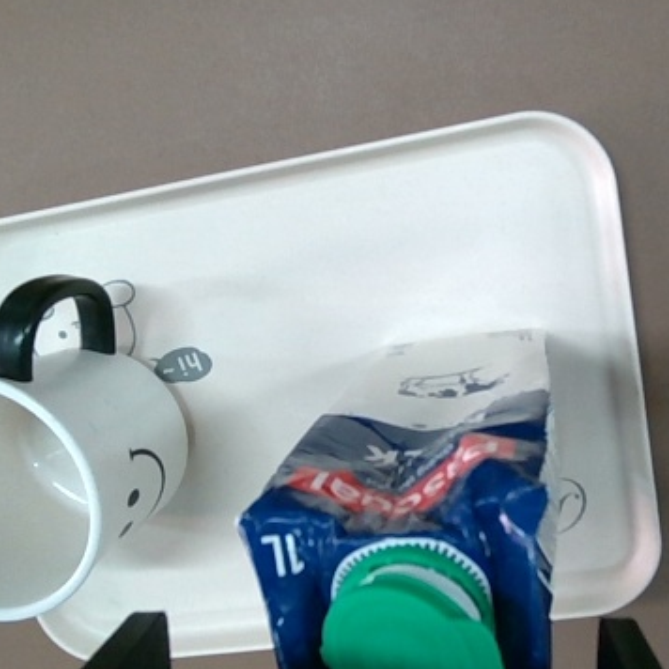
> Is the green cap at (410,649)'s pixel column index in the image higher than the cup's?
yes
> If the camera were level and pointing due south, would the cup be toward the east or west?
east
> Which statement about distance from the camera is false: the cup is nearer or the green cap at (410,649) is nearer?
the cup is nearer
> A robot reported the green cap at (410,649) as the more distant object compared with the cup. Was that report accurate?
no
